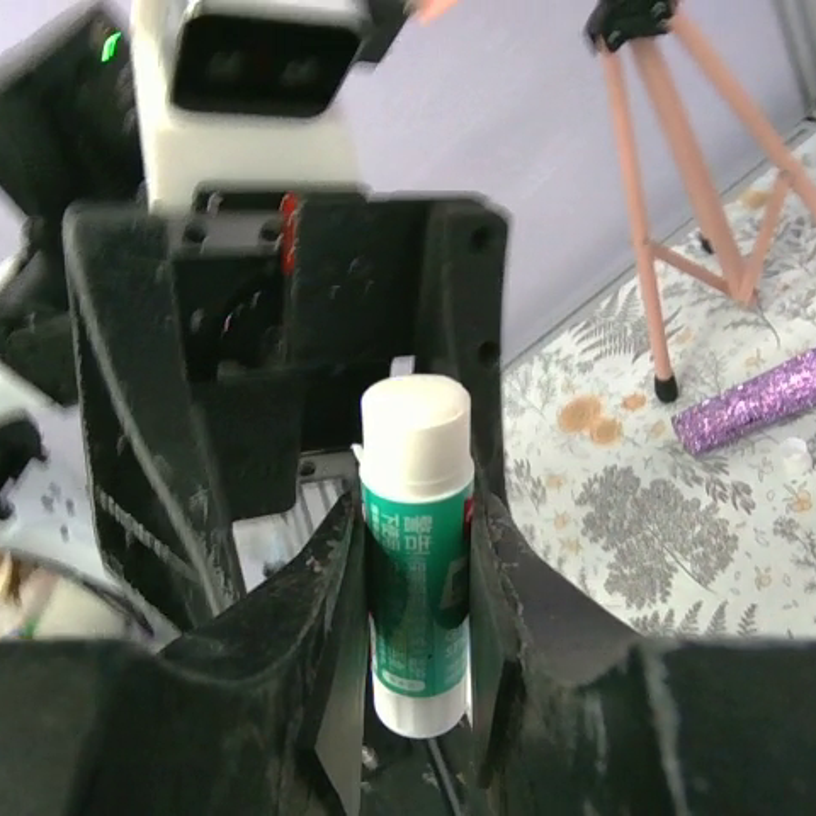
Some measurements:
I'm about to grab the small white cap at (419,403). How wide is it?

Around 0.017 meters across.

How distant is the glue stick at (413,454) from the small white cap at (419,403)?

The distance is about 0.008 meters.

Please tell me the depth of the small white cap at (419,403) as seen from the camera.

Around 0.116 meters.

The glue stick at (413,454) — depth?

Estimated at 0.114 meters.

